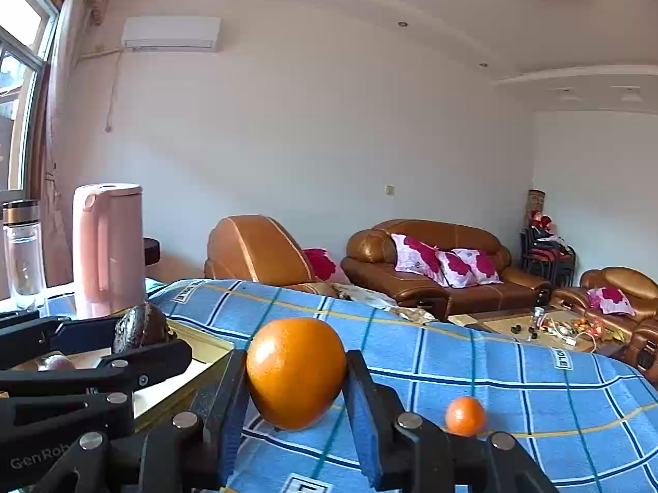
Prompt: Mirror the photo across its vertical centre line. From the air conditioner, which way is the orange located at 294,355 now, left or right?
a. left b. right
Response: a

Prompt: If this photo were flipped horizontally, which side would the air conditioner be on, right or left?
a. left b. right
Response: b

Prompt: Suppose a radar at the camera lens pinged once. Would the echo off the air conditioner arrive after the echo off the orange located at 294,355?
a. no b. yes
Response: b

